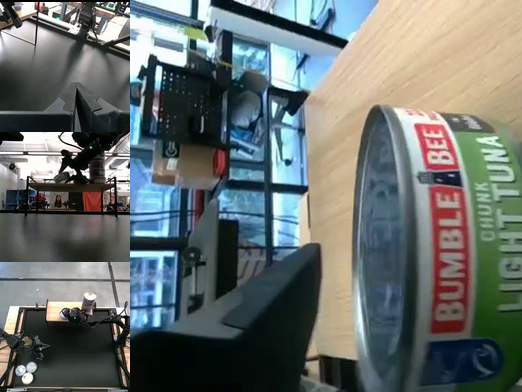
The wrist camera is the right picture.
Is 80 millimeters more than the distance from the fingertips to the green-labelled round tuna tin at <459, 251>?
Yep

